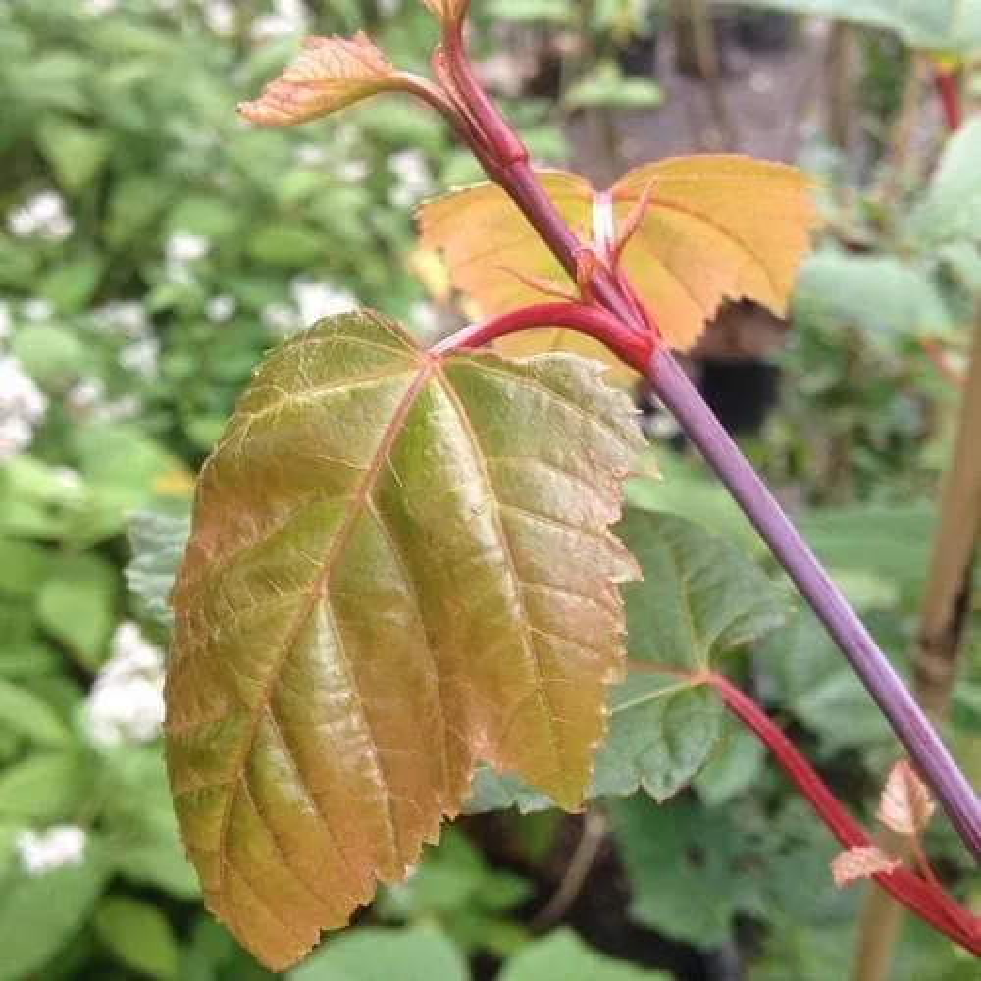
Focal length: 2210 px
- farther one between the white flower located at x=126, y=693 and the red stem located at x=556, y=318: white flower
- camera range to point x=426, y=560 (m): 0.33
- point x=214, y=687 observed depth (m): 0.33
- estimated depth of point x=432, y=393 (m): 0.33
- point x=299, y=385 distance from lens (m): 0.33
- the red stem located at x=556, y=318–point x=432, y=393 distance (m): 0.02
